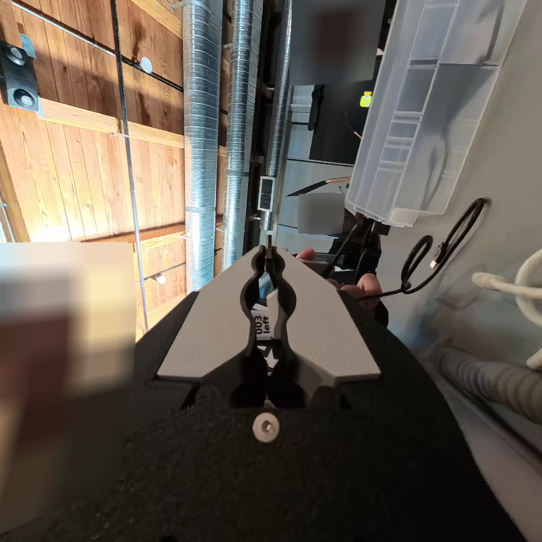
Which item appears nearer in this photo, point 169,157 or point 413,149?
point 413,149

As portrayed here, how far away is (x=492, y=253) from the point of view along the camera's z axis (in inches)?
5.46

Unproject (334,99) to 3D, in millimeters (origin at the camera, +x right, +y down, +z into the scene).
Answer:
(919, -2487, 3298)

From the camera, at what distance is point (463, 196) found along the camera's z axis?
209 millimetres

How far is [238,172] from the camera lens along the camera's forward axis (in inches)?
139.98

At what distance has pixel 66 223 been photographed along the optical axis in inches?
88.79

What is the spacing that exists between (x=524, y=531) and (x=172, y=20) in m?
3.929

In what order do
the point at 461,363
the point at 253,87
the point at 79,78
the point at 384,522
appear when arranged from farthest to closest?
the point at 253,87 → the point at 79,78 → the point at 461,363 → the point at 384,522

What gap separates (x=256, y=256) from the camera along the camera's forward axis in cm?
11.9

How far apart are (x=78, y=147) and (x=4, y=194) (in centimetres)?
87.1

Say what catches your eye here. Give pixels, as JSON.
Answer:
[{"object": "coiled black cable", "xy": [416, 258]}, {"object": "plug", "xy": [268, 259]}, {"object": "clear plastic box", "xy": [425, 117]}]

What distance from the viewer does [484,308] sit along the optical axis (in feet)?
0.429

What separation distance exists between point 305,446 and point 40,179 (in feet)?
8.952

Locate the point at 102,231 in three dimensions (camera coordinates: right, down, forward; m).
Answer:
(-1.928, -0.453, 2.595)

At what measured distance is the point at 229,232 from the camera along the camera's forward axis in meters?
3.907

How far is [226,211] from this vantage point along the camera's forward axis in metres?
3.799

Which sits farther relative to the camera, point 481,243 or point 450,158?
point 450,158

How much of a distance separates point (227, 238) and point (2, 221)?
104.75 inches
